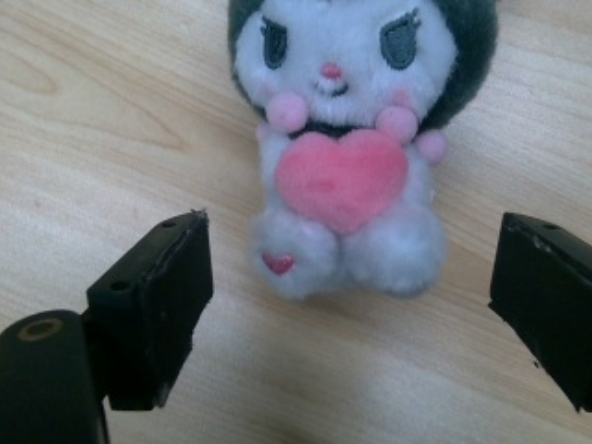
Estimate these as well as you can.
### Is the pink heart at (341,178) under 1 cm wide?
No

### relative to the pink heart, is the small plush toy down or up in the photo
Up

